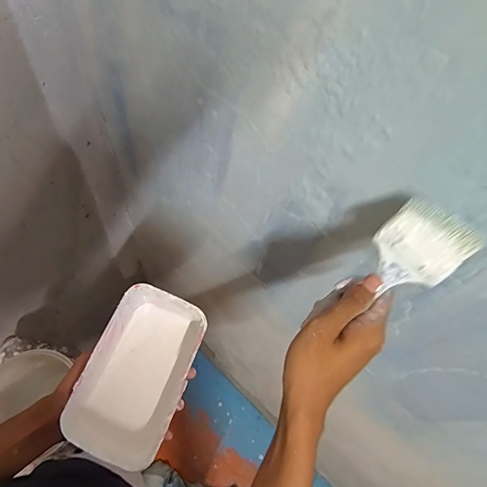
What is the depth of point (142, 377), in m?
0.395
